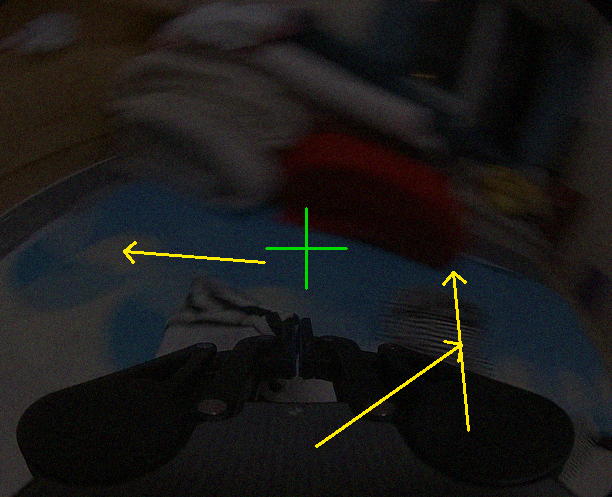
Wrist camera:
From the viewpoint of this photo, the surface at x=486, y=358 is 52.3 cm away.
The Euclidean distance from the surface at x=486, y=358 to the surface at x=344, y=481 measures 67.6 cm.
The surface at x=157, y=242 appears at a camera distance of 55.5 cm.
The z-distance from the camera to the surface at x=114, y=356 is 32.9 cm.
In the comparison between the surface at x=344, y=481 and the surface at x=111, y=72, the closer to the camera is the surface at x=344, y=481.
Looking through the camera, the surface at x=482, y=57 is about 133.3 cm away.
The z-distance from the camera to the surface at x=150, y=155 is 71.0 cm.
